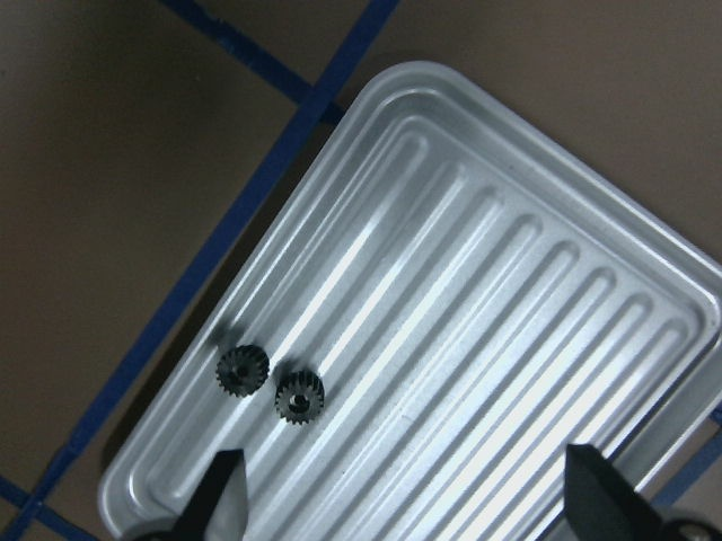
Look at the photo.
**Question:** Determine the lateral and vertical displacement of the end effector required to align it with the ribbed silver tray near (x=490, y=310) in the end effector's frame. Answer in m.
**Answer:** right by 0.044 and up by 0.032

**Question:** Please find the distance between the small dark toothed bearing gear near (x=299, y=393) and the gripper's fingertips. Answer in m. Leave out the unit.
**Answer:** 0.081

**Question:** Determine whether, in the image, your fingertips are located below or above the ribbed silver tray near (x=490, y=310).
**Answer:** below

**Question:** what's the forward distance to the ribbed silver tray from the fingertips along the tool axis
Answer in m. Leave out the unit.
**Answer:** 0.076

